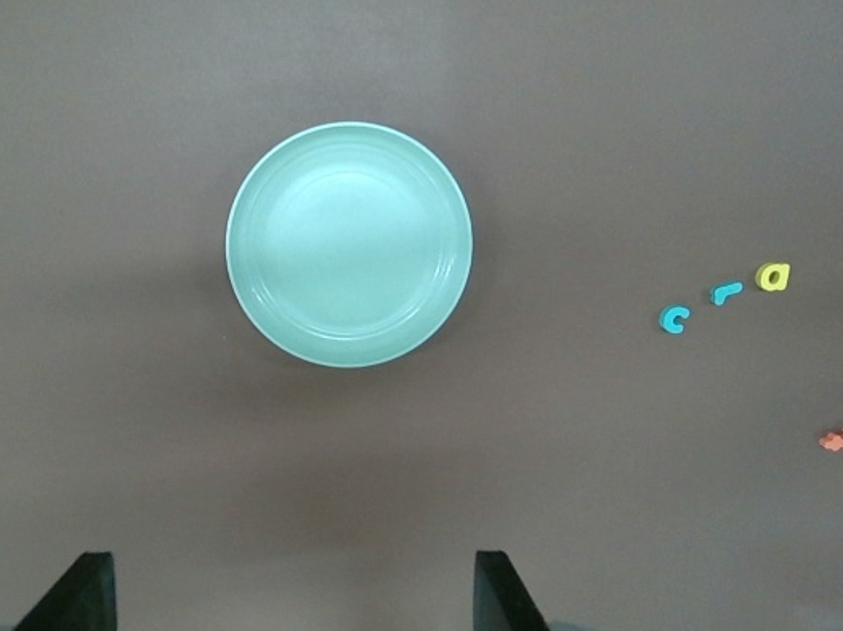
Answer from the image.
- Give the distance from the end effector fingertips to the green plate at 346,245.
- 375 mm.
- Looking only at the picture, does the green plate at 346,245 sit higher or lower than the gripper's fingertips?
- Higher.
